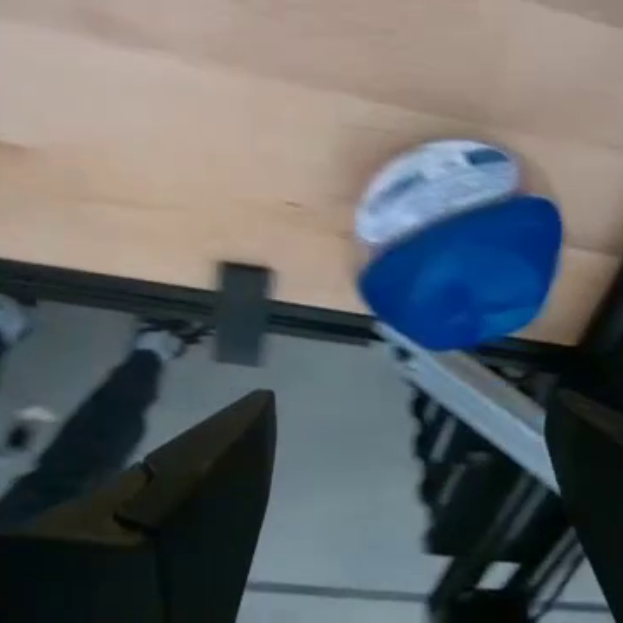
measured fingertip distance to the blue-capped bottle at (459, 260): 7.3 centimeters.
